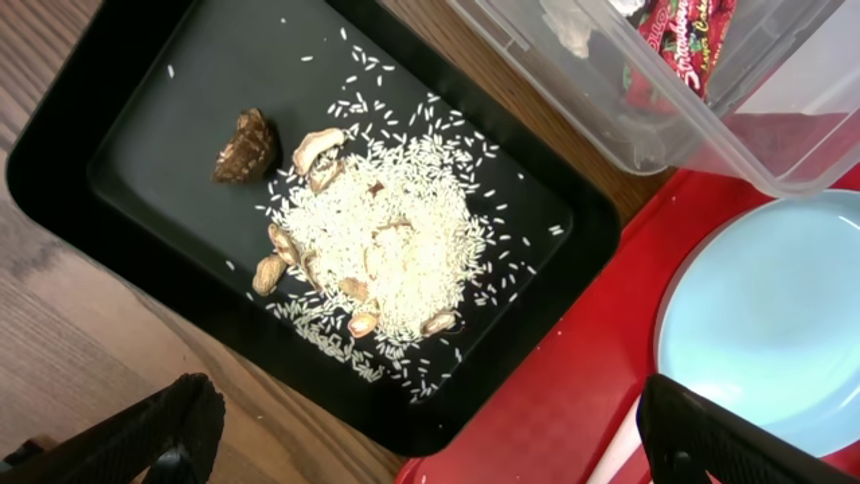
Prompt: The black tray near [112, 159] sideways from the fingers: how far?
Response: Best guess: 181 mm to the left.

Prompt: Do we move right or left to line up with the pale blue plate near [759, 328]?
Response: My answer: right.

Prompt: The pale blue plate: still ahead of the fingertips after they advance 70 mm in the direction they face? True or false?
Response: true

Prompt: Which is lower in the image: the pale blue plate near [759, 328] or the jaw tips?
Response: The jaw tips are lower in the image.

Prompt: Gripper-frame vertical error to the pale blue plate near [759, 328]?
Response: It's 106 mm down in the gripper's frame.

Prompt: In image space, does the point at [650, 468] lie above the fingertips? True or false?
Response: False.

